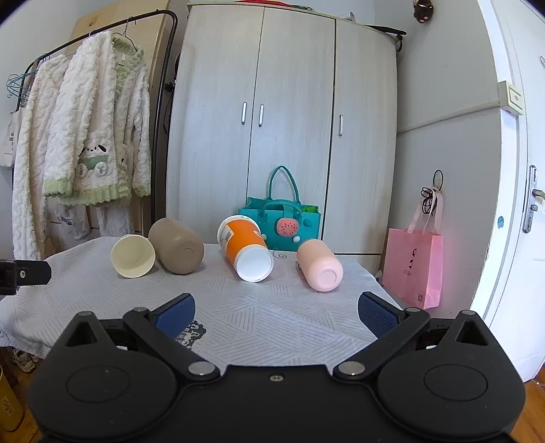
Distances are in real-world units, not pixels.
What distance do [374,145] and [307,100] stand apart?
37.5 centimetres

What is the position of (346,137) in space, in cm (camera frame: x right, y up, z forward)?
(31.9, 44.6, 104.7)

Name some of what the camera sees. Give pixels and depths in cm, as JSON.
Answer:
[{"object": "grey wardrobe", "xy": [282, 136], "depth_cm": 101.1}, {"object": "orange cup", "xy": [245, 248], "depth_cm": 37.9}, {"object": "pink bag", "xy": [413, 266], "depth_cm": 84.4}, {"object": "brown cup", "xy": [176, 245], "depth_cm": 36.8}, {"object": "teal felt bag", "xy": [279, 226], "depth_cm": 87.9}, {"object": "pink cup", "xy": [319, 265], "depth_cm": 37.2}]

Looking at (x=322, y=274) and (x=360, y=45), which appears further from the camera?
(x=360, y=45)

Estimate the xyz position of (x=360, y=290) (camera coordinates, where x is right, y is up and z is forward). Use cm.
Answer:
(14.2, -8.8, 40.1)

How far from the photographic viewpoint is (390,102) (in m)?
1.026

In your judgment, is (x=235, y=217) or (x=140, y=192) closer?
(x=235, y=217)

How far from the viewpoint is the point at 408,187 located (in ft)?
3.394

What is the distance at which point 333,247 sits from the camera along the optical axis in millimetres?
1171

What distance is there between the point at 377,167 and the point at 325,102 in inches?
15.38

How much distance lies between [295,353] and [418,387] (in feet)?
0.699

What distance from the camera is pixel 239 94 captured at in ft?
3.080

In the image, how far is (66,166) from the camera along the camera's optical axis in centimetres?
52.0

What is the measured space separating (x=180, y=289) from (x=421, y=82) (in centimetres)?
121.2

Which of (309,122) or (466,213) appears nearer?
(466,213)

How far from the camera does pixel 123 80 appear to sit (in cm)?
68.0

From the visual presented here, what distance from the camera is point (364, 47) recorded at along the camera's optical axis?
93.2 centimetres

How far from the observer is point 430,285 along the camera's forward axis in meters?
0.733
